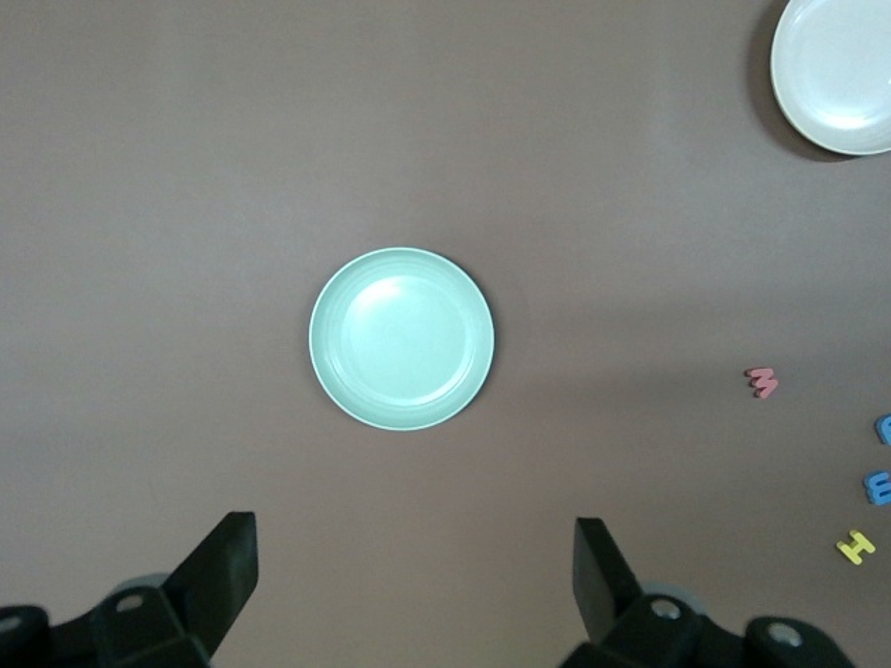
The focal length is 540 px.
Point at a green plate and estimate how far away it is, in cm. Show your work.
Position in the image: (401, 338)
Edges: (308, 339), (494, 339)
Span in the image = 494 − 308 = 186 px
Real span ≈ 20.1 cm
Depth = focal length × real span / span in the image = 540 × 20.1 / 186 = 58.4 cm
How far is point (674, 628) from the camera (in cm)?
9.9
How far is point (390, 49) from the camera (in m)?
0.57
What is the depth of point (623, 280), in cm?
59.7
